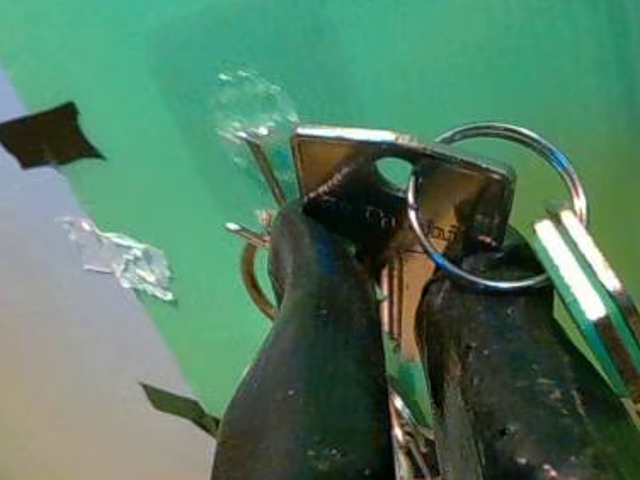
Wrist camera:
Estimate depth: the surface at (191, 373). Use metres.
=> 0.253 metres.
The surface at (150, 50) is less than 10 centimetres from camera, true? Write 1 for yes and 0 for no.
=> 0
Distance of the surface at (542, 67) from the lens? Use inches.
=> 4.3 inches.
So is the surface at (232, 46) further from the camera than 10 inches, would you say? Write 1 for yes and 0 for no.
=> 0
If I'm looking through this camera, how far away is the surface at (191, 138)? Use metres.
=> 0.170 metres.
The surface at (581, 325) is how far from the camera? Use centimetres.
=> 7.2 centimetres.
